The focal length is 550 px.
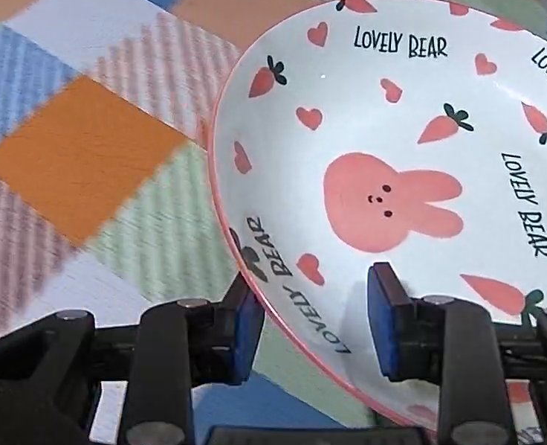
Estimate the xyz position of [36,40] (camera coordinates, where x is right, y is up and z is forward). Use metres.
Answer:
(-0.229, 0.165, 0.475)

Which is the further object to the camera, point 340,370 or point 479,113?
point 479,113

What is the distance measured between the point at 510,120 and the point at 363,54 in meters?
0.070

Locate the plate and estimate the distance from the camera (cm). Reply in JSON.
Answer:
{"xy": [426, 164], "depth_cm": 20.3}

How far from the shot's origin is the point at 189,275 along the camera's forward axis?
361mm

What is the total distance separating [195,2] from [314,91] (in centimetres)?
38.7

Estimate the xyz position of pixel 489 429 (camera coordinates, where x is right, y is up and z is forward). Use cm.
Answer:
(2.7, -2.8, 6.5)

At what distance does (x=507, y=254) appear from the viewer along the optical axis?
186mm

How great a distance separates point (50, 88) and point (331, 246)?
36.0 cm

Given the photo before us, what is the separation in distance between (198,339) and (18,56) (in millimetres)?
451

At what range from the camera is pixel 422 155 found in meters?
0.204

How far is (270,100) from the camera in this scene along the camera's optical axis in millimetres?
190

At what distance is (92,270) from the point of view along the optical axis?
352 mm

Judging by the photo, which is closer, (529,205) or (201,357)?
(201,357)

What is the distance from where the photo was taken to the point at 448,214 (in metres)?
0.192

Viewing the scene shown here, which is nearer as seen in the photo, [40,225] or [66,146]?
[40,225]

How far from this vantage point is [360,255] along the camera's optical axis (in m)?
0.176

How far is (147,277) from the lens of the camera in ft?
1.165
